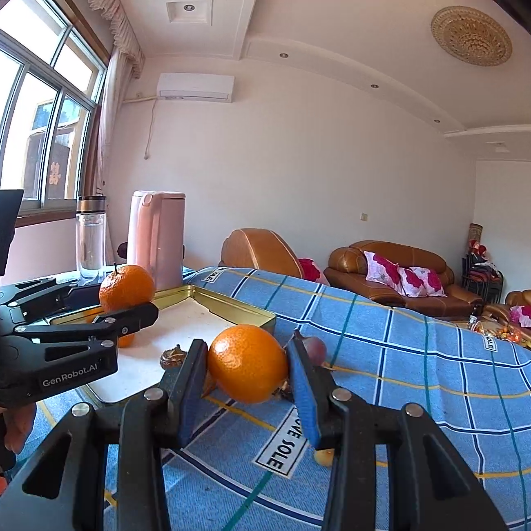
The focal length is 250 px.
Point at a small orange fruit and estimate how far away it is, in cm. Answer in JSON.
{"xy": [247, 362], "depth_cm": 10.3}
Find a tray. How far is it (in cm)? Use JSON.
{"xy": [184, 321], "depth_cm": 41.9}
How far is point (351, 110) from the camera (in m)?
2.329
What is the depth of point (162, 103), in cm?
207.9
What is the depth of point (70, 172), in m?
1.731
